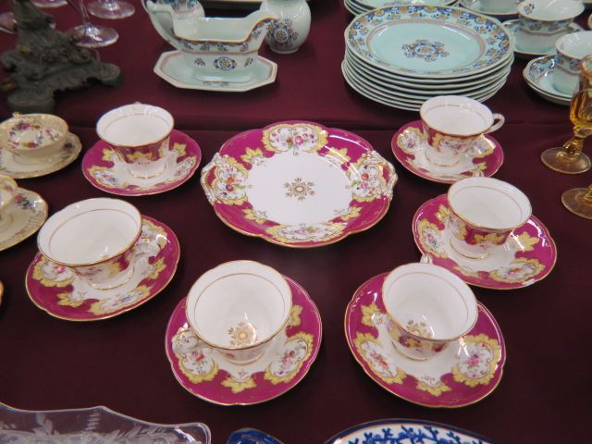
Input: distance from camera to the stacked dinner plate at (425, 54)? A rough figure will do. Use a full sentence.
Output: The distance from the camera to the stacked dinner plate at (425, 54) is 90 cm.
Input: How far apart, point to point, are the floral painted saucer at (298, 184) and the stacked dinner plate at (425, 54)? A rough figure will do. Use a full sentence.
Output: The floral painted saucer at (298, 184) and the stacked dinner plate at (425, 54) sit about 32 cm from each other.
Input: Estimate the distance that separates the white saucer with floral rim at (189, 81) and the spot at (513, 214). A rough figure will do. Use a full sentence.
Output: Going straight from the white saucer with floral rim at (189, 81) to the spot at (513, 214) covers 50 cm.
Input: Can you tell how far the white saucer with floral rim at (189, 81) is from the camera? A rough figure will do. Use a full sentence.
Output: In camera coordinates, the white saucer with floral rim at (189, 81) has a depth of 88 cm.
